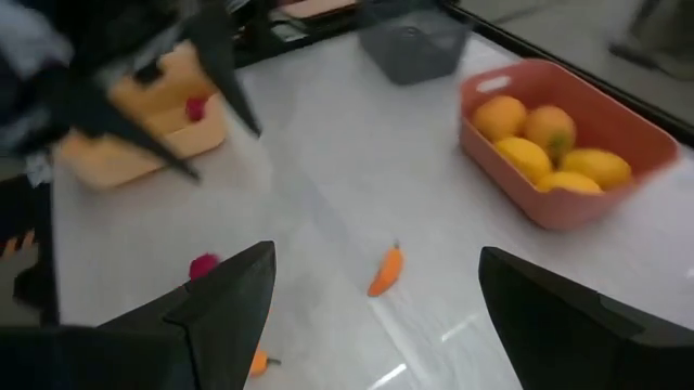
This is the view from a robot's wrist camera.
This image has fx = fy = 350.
- Could the robot's hand less easily wrap fully around the yellow fruit at pixel 522,152 than around the orange basket at pixel 613,130?
= no
- Would a photo of the yellow fruit at pixel 522,152 taken from the same distance as one of the orange basket at pixel 613,130 show it larger?
= no
- For someone facing the lens head-on, which arm, right or left, would have to reach across their body to touch the orange basket at pixel 613,130?
= right
